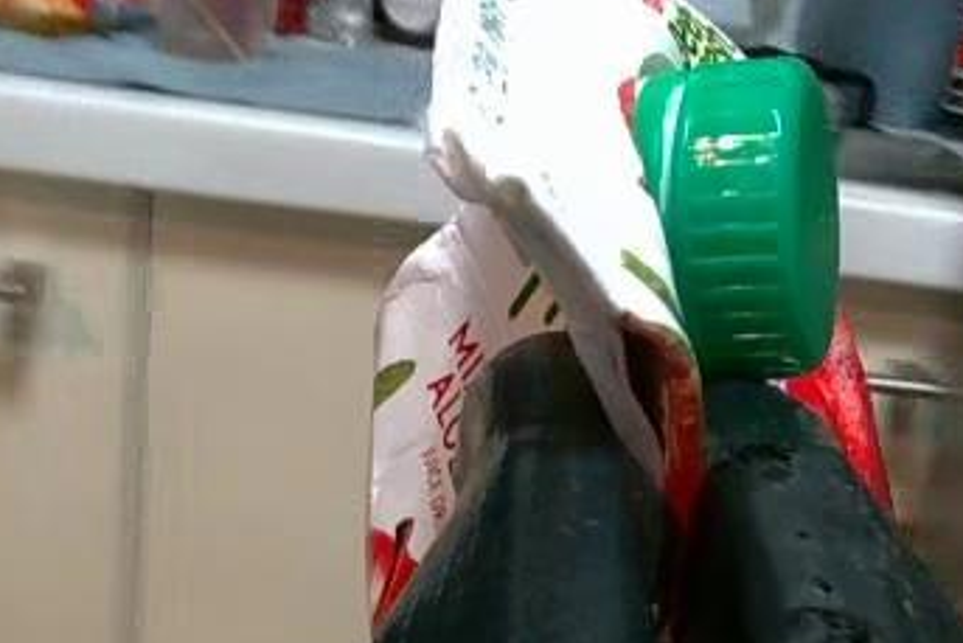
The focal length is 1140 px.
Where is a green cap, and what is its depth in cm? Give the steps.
Position in the image: (748, 211)
Opposite edges: (717, 64), (799, 376)
Size in pixels = √((799 − 717)² + (376 − 64)²) = 323 px
True size ≈ 2.6 cm
Depth = focal length × true size / size in pixels = 1140 × 2.6 / 323 = 9.2 cm
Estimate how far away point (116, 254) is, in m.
0.516
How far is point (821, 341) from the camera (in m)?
0.090
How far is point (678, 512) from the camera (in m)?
0.075
